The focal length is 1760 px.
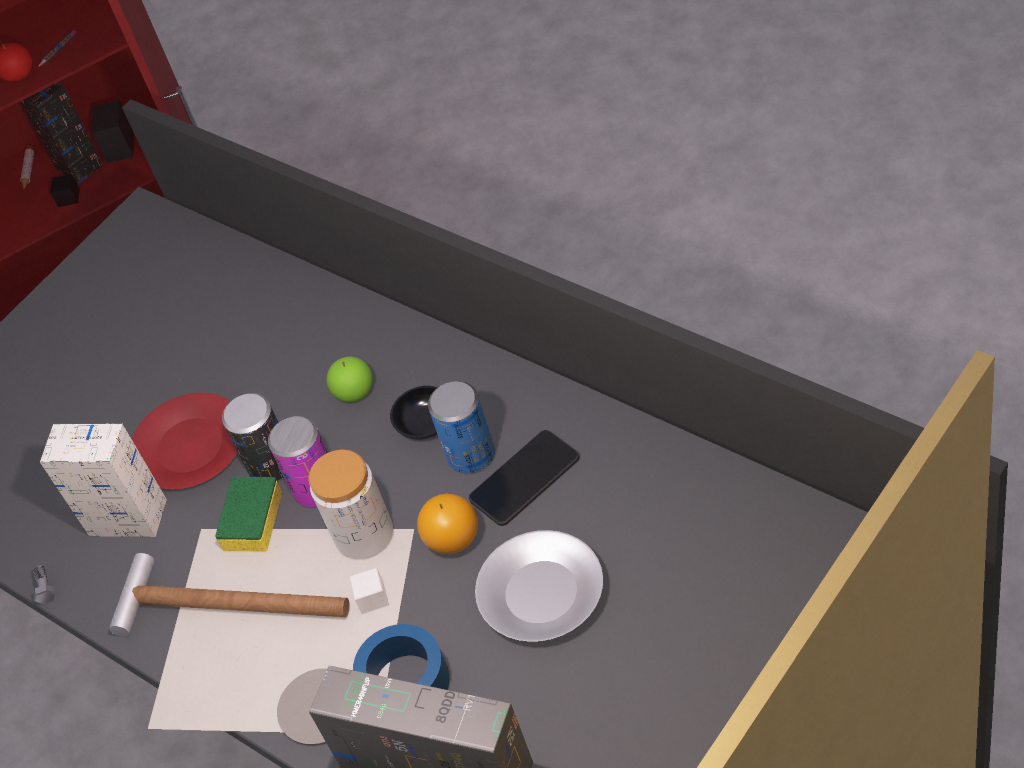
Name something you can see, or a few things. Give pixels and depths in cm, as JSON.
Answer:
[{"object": "sponge", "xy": [248, 514], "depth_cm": 230.9}, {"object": "jar", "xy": [350, 504], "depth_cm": 217.9}]

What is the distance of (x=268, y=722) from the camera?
214.9 centimetres

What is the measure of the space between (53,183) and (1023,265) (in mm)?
1870

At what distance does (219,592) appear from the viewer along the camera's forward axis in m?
2.252

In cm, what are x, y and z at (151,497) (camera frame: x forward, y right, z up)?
(234.7, -48.0, -15.1)

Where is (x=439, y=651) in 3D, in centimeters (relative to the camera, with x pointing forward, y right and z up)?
(211.1, -8.7, -32.0)

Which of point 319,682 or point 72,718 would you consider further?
point 72,718

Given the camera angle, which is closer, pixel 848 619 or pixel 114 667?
pixel 848 619

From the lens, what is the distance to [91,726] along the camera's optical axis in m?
3.071

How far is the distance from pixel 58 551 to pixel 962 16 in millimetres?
2344

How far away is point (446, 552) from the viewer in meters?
2.226

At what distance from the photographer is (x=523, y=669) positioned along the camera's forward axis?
2132mm

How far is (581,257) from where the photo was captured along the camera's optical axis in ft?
11.639

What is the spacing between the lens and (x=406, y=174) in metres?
3.791

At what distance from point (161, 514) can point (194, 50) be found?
2.073 meters

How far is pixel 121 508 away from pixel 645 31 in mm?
2050

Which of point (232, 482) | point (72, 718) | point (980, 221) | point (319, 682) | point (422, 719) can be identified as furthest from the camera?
point (980, 221)

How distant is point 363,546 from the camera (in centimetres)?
224.9
